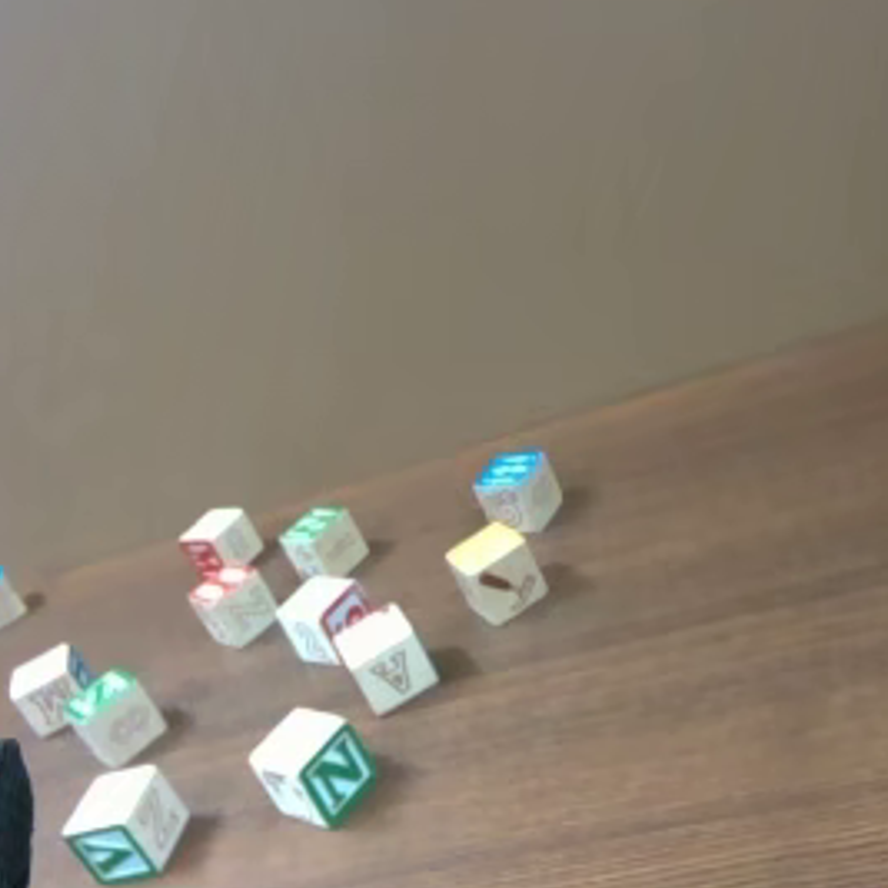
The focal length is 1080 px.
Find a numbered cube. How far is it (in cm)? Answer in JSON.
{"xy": [314, 766], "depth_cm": 40.2}
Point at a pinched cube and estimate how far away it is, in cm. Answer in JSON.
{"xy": [490, 563], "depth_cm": 47.1}
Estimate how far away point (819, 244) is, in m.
0.59
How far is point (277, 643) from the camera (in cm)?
54.0
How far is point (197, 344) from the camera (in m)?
0.65
